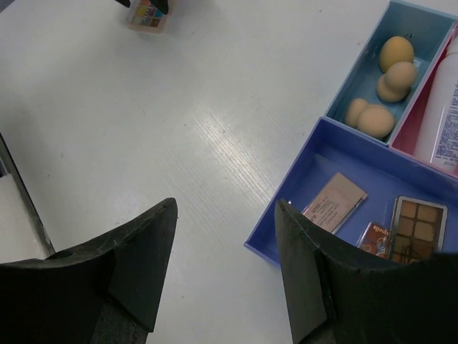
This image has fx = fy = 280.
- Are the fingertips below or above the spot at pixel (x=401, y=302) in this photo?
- above
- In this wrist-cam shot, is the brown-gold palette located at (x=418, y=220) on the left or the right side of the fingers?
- right
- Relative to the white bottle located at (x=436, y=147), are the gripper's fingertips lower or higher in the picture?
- lower
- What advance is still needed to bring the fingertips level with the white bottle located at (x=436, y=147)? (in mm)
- 129 millimetres
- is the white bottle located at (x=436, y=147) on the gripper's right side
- yes
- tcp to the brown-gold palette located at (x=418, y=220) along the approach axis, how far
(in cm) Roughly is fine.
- 8 centimetres
